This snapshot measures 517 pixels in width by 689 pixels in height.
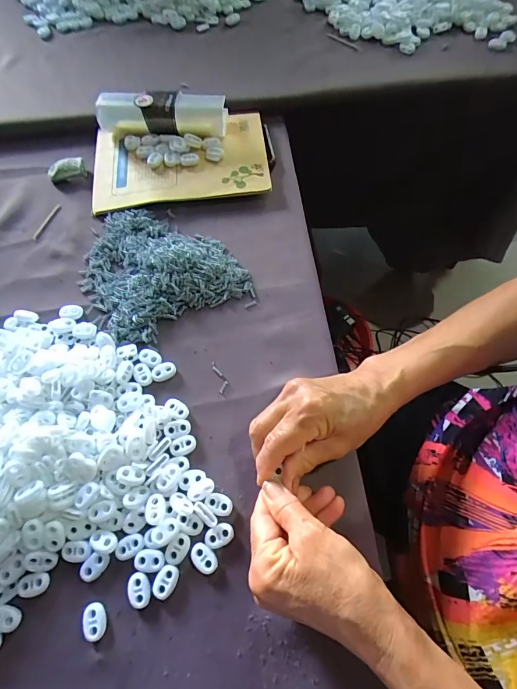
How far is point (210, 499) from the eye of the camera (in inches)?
11.60

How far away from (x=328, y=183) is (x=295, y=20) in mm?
240

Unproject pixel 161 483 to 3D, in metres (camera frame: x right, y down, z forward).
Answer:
(-0.077, 0.110, 0.296)

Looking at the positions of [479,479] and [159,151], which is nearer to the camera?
[479,479]

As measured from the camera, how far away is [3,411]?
12.32 inches

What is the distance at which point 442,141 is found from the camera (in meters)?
0.520

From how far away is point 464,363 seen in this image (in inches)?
11.82

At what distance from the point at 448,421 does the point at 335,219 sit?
481 mm

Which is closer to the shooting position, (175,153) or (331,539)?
(331,539)

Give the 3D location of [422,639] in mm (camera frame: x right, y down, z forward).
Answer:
(90, 162, 204)

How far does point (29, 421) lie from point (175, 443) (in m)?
0.119

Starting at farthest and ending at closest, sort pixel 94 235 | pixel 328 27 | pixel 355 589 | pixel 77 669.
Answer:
pixel 328 27 → pixel 94 235 → pixel 77 669 → pixel 355 589

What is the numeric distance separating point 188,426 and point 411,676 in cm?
21.5

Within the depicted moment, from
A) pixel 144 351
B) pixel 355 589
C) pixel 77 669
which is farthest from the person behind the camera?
pixel 144 351

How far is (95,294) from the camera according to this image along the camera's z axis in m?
0.386

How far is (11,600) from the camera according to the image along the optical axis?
0.903ft

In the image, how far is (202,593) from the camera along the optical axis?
273 millimetres

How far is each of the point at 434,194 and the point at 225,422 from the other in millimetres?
556

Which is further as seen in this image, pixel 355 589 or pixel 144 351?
pixel 144 351

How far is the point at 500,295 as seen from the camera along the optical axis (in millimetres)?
306

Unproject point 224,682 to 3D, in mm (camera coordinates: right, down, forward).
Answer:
(-23, 228, 251)

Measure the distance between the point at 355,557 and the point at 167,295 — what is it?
10.79 inches

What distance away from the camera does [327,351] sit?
0.349 metres
